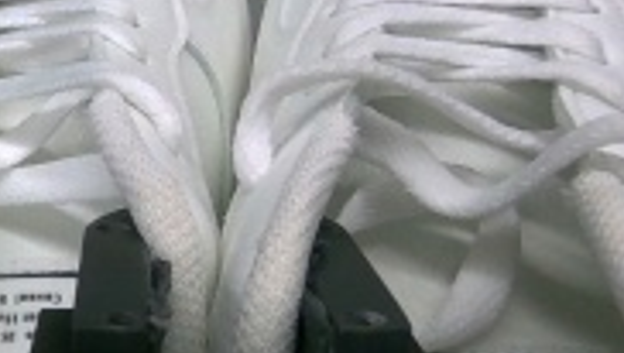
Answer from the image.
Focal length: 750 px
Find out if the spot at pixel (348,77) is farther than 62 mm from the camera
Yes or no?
Yes.
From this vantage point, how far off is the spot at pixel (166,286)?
93 mm.
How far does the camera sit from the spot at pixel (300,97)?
135 mm.
